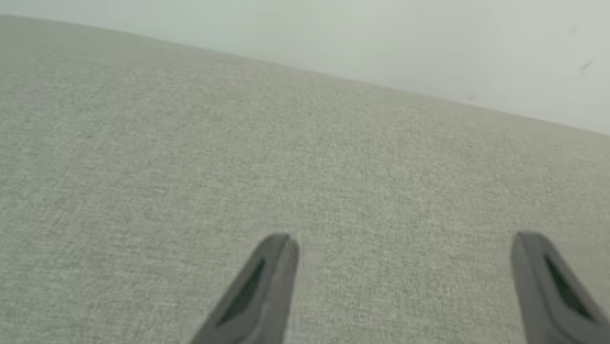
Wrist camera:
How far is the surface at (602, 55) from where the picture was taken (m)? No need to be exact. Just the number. 0.54
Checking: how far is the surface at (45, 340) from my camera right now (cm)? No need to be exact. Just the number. 18
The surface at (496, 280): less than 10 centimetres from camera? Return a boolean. false
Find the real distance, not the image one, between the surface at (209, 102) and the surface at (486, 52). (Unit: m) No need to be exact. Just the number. 0.35
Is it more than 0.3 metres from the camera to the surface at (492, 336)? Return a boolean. false
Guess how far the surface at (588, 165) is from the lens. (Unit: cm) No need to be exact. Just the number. 32
